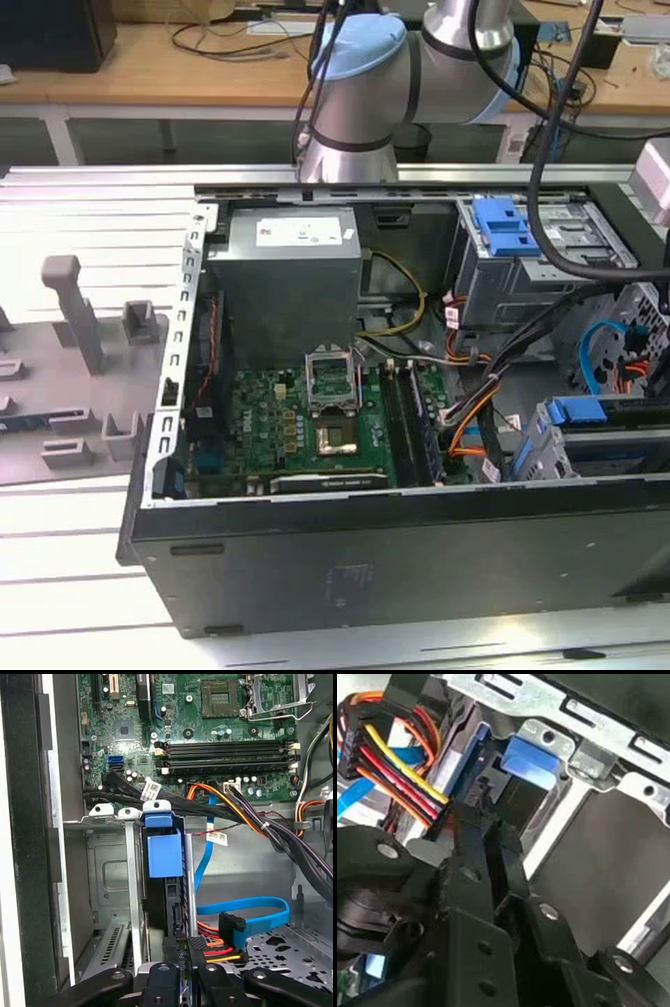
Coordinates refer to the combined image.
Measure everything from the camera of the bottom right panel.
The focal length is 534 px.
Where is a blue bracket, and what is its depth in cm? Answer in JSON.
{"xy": [531, 768], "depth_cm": 15.7}
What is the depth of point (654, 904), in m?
0.172
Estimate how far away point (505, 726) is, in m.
0.159
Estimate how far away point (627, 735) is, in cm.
14.4
